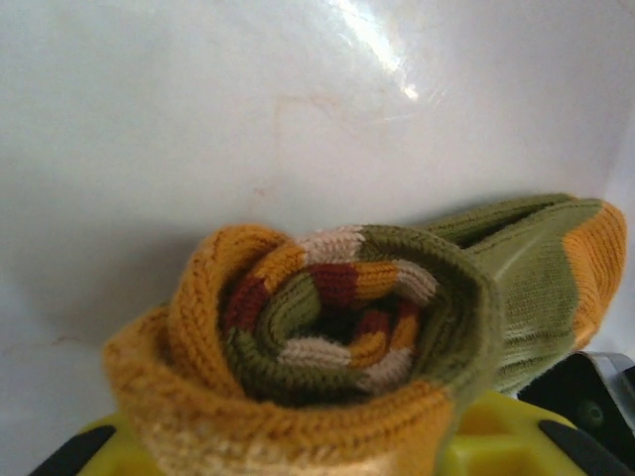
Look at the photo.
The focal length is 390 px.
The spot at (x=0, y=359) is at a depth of 6.3cm.
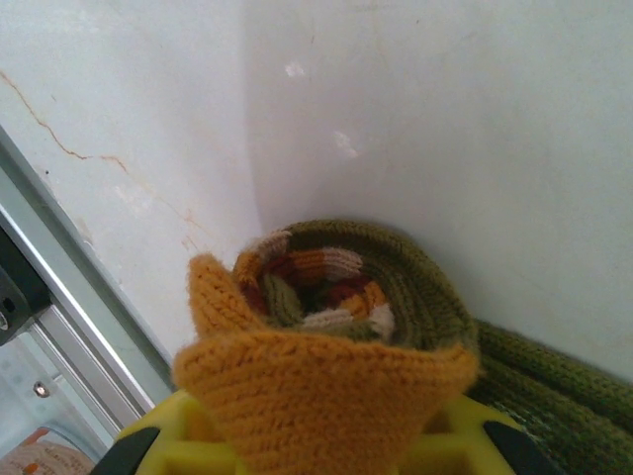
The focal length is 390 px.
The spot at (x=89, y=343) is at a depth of 16.9cm.
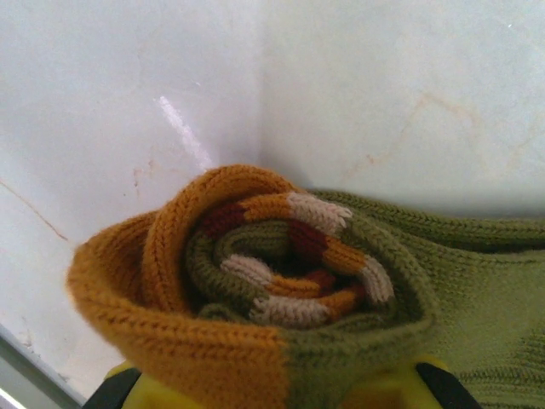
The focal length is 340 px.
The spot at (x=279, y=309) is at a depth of 6.5cm.
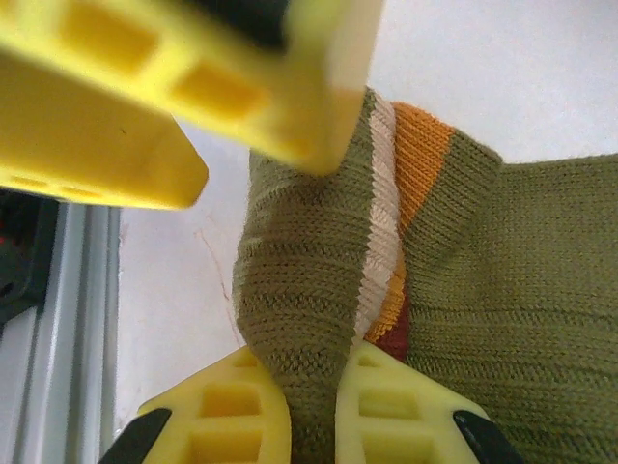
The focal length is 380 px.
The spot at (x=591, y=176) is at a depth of 9.6cm.
